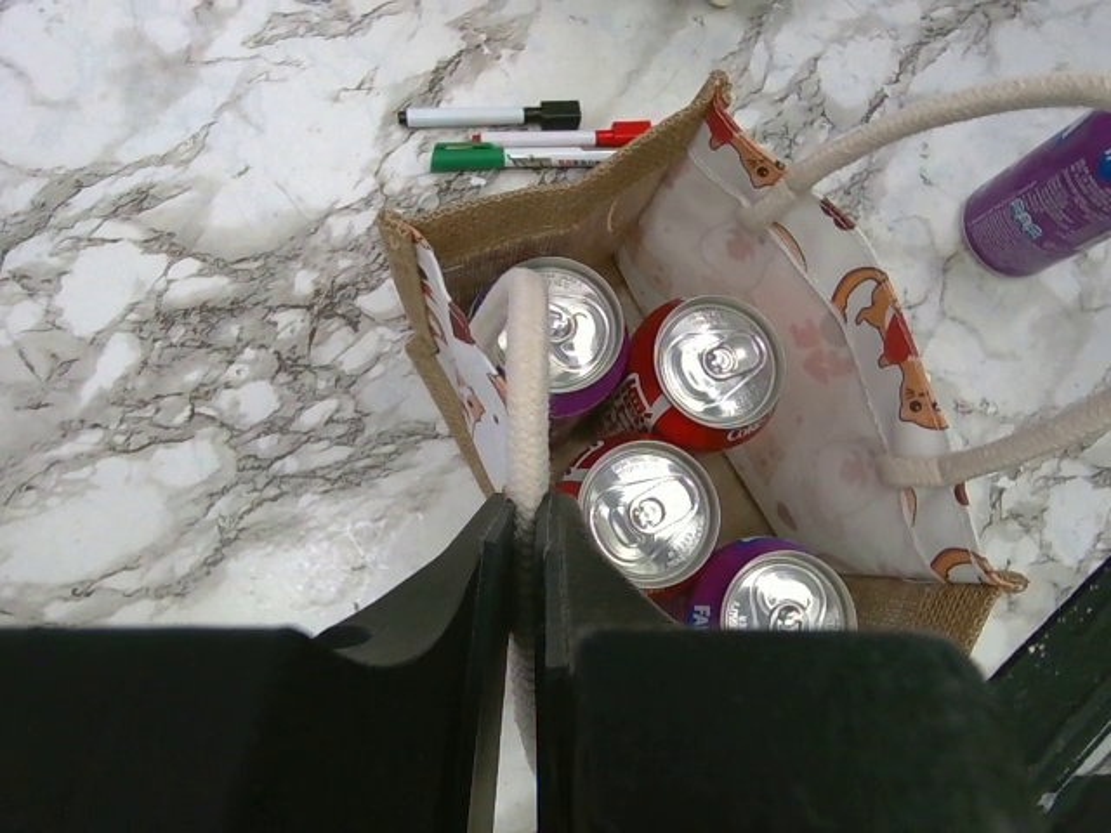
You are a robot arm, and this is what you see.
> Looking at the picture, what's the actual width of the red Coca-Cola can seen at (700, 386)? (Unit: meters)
0.061m
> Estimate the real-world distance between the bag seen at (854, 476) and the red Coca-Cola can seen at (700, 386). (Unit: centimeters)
7.7cm
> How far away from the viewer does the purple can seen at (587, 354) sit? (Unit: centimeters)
25.7cm
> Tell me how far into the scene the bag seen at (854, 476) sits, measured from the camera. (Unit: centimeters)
27.5cm
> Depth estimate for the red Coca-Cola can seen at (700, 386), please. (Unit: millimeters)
260mm
